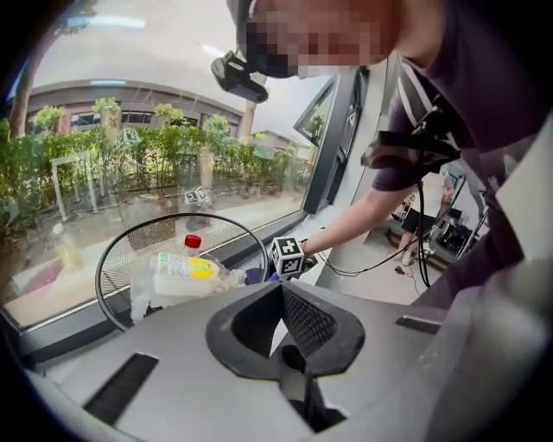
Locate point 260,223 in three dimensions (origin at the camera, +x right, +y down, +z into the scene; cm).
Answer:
(-9.6, 1.6, 68.1)

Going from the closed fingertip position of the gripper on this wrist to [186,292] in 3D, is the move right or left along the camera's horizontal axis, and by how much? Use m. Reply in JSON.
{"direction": "left", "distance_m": 0.135}

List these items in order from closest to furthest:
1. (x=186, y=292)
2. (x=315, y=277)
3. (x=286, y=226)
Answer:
(x=186, y=292) < (x=315, y=277) < (x=286, y=226)

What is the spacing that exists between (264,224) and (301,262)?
0.41m

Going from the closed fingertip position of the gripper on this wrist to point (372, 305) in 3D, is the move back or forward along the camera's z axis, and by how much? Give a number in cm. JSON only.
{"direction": "back", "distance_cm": 5.0}

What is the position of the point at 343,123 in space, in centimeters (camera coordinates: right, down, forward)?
(44.4, -66.8, 72.0)

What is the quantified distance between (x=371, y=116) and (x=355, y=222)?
5.837ft

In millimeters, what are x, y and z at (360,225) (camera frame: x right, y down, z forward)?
(209, 15, 301)

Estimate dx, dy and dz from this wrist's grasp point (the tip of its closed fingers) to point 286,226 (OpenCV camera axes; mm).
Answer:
(35, -16, 623)

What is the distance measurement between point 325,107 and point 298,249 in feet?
3.31

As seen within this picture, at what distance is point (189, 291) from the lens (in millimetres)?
147

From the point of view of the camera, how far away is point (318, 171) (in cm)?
90.5

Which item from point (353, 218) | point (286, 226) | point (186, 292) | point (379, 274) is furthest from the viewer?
point (379, 274)

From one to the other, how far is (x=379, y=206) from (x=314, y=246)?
0.20 metres

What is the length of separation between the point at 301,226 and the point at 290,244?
22.14 inches

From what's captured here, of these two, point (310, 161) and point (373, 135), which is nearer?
point (310, 161)

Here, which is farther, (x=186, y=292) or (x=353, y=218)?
(x=353, y=218)

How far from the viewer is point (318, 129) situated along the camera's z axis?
0.78m

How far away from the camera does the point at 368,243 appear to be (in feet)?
5.70

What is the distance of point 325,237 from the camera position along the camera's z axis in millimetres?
347

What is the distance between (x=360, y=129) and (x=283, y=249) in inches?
71.51

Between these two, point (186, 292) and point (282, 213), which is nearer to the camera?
point (186, 292)

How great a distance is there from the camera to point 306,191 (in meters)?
0.99

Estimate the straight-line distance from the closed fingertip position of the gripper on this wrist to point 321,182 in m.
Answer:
0.93

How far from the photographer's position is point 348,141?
129.5 centimetres

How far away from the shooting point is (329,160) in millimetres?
849

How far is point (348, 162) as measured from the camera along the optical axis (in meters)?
1.46
